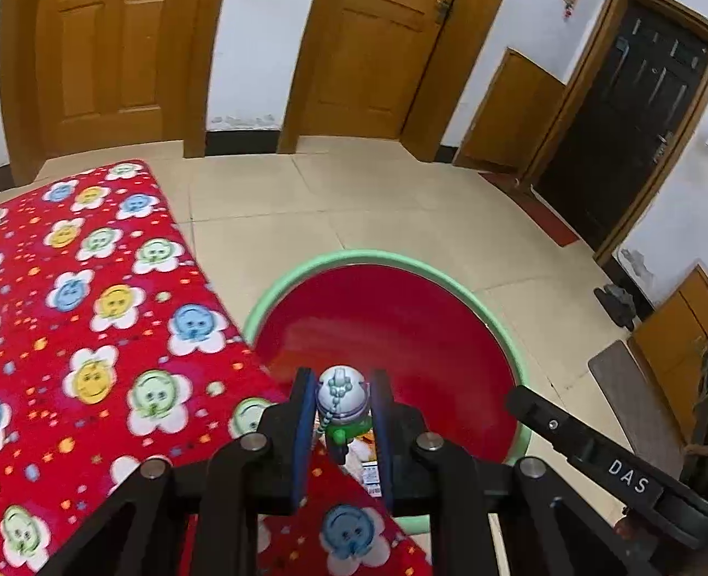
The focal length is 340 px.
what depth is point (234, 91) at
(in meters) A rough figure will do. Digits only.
1.17
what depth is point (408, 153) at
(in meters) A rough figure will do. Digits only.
1.95
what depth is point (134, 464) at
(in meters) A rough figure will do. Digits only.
0.12
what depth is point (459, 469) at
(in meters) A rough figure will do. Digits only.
0.07
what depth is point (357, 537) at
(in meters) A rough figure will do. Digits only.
0.13
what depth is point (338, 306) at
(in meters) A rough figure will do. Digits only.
0.34
